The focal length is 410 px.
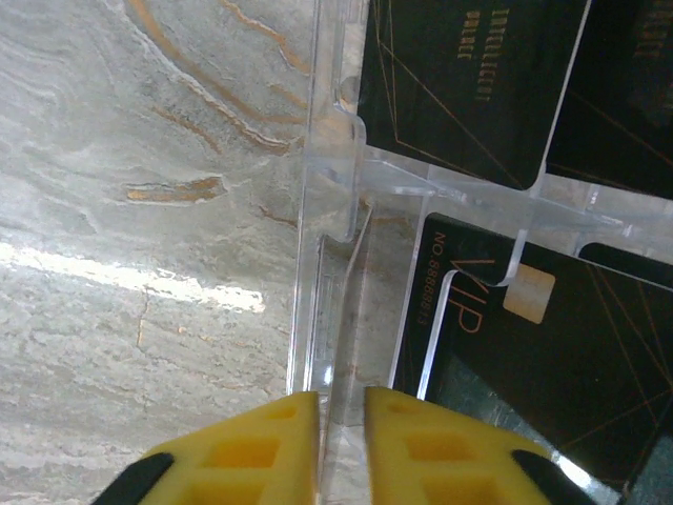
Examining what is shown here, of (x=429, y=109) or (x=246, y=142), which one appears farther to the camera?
(x=246, y=142)

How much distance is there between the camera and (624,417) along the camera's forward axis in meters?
0.07

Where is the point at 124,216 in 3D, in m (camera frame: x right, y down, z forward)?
(-0.055, -0.010, 0.106)

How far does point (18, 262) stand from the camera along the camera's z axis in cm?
10.4

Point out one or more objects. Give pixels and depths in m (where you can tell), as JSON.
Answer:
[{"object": "black credit cards", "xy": [473, 75], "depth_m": 0.075}, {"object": "clear plastic tray", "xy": [327, 167]}]

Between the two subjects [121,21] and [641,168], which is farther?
[121,21]

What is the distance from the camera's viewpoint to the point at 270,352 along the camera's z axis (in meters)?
0.13

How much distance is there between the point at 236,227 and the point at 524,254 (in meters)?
0.07

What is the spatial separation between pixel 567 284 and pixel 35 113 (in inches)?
4.73

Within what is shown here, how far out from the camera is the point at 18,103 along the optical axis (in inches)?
3.59

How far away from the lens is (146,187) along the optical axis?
0.342 feet

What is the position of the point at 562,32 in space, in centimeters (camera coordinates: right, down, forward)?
(3.4, -3.4, 6.2)

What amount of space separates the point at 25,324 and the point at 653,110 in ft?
0.49

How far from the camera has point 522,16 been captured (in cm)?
6.6

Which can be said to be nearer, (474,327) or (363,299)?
(474,327)

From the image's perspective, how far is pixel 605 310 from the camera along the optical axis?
0.07 meters

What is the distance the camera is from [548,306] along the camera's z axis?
0.270ft
